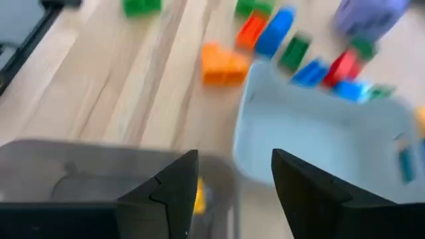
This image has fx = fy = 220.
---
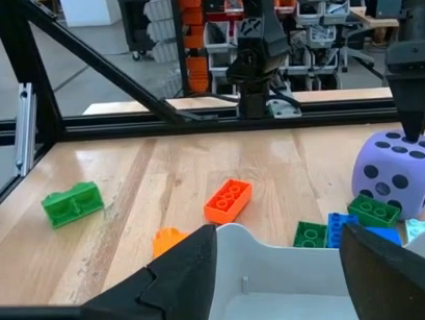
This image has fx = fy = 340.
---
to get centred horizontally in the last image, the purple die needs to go left.
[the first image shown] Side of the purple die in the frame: right.
